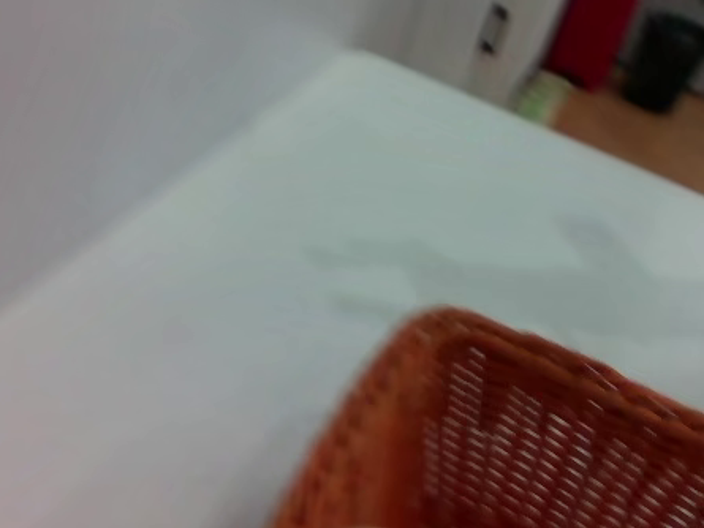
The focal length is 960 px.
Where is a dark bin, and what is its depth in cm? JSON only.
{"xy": [666, 64], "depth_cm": 267.9}
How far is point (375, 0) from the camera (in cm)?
81.0
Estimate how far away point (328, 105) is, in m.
0.73
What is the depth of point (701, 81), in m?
3.00
